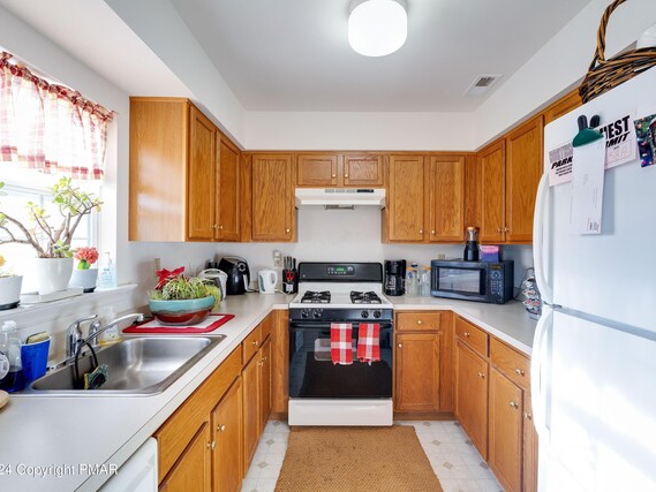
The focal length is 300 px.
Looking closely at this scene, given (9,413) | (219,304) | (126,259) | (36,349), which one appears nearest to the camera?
(9,413)

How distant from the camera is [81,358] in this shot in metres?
1.25

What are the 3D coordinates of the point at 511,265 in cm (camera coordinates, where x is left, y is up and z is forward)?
(-144, -15, 230)

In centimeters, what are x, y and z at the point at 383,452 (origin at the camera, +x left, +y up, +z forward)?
(-37, -138, 199)

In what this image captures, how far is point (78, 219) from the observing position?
54.0 inches

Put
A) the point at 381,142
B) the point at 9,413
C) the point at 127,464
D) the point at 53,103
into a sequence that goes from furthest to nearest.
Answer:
the point at 381,142 → the point at 53,103 → the point at 9,413 → the point at 127,464

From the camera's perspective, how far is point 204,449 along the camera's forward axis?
1.17 m

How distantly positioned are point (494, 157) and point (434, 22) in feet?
3.82

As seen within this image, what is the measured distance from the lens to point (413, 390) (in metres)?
2.29

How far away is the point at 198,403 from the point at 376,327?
53.6 inches

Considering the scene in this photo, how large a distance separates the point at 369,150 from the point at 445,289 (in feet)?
4.51

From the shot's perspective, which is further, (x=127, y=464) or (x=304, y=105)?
(x=304, y=105)

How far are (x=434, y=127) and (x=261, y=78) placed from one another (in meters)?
1.49

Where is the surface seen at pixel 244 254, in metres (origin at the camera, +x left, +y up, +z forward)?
(0.80, -0.08, 2.95)

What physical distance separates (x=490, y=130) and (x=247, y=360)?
2388mm

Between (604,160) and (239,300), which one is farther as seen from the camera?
(239,300)

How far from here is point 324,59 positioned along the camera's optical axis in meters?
1.88

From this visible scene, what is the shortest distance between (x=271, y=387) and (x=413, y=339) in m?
1.15

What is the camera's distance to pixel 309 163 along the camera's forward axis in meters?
2.66

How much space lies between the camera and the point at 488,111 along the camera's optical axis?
91.9 inches

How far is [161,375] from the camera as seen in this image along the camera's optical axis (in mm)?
1433

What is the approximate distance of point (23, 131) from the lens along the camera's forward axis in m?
1.25
